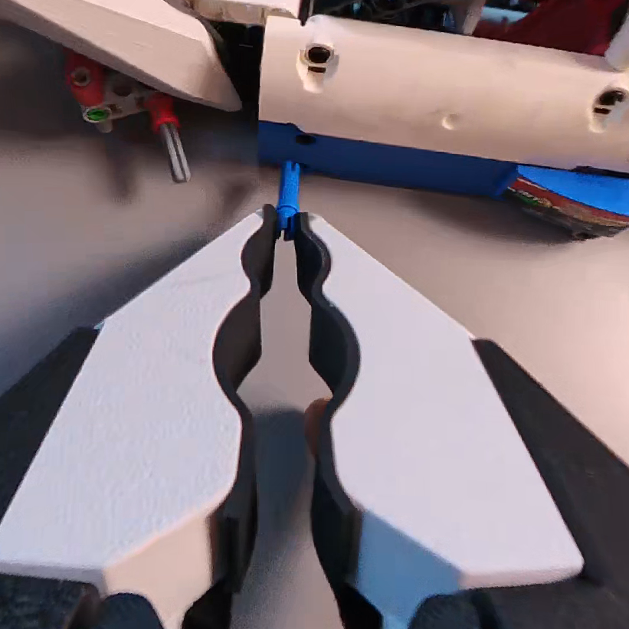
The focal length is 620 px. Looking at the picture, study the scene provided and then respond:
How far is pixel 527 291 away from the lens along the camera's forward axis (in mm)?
171

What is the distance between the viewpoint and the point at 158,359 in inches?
3.55

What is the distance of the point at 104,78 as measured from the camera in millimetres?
153

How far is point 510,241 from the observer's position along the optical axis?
173 millimetres

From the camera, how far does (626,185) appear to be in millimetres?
150
